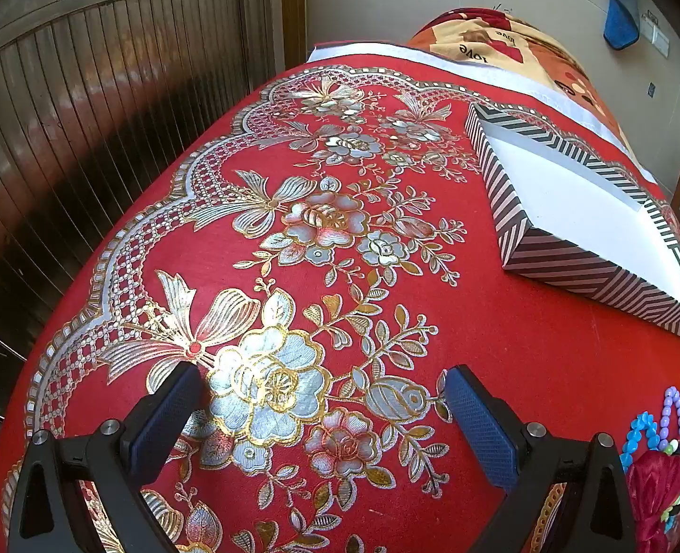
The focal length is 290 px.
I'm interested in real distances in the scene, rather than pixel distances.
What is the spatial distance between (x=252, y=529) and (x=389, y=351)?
0.310ft

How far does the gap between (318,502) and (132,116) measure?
0.421m

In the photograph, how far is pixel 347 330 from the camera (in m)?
0.129

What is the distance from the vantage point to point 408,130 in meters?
0.267

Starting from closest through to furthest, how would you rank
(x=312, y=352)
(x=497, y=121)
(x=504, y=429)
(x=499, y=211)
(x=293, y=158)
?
1. (x=504, y=429)
2. (x=312, y=352)
3. (x=499, y=211)
4. (x=293, y=158)
5. (x=497, y=121)

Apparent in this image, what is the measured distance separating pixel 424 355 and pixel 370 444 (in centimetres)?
4.6

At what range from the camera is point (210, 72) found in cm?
37.4

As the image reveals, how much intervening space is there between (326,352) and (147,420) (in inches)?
3.05

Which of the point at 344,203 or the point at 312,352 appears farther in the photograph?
the point at 344,203

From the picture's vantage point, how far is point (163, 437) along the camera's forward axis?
6.8 centimetres

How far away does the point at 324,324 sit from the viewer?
13.0cm

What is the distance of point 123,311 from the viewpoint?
0.411 ft

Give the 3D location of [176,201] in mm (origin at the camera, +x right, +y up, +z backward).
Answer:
(-117, 56, -182)

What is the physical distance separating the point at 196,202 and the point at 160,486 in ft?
0.572

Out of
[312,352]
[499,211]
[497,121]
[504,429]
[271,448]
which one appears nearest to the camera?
[504,429]

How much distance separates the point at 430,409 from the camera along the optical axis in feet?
0.354

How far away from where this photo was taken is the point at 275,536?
7.3cm

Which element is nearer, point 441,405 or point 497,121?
point 441,405

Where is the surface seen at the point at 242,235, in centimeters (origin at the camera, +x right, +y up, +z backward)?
(-5.7, 2.4, -16.2)

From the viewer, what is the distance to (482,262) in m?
0.160

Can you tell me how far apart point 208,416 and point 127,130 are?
1.173 feet

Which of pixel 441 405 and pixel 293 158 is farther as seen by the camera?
pixel 293 158

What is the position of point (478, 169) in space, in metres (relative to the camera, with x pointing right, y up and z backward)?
(0.126, 0.097, -0.231)
